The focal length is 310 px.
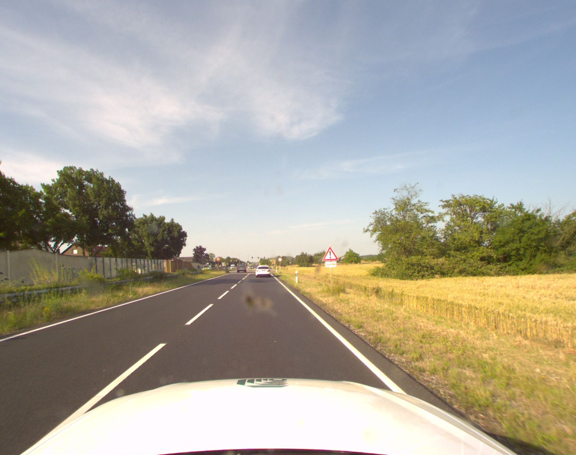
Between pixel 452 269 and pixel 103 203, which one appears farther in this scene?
pixel 103 203

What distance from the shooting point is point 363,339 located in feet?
19.8

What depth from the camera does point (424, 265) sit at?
26461mm

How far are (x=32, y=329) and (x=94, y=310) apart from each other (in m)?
3.07

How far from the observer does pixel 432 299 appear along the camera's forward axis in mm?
12676

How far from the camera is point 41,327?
7.21 metres

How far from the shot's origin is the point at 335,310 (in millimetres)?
9992

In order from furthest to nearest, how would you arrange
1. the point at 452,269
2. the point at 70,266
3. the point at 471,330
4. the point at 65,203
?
the point at 65,203 → the point at 70,266 → the point at 452,269 → the point at 471,330

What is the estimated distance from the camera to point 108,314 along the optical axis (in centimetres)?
908

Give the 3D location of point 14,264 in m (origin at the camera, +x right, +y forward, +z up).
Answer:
(-23.42, 23.70, -3.04)

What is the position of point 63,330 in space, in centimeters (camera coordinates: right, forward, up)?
(-550, 674, -248)

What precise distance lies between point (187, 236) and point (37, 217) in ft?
154

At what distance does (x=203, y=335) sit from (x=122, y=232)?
46.8 metres

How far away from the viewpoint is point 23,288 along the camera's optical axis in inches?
396

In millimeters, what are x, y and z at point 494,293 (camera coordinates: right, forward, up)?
(8874, 14073, -2916)

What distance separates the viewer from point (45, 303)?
8.89 m

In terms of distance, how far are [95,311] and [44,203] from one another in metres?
35.7

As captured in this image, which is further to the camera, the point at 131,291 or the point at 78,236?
the point at 78,236

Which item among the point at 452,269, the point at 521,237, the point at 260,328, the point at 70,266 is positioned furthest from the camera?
the point at 70,266

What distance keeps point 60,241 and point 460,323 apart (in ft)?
134

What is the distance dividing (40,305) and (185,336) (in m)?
6.68

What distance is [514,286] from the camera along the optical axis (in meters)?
17.8

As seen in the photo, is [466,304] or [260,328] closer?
[260,328]
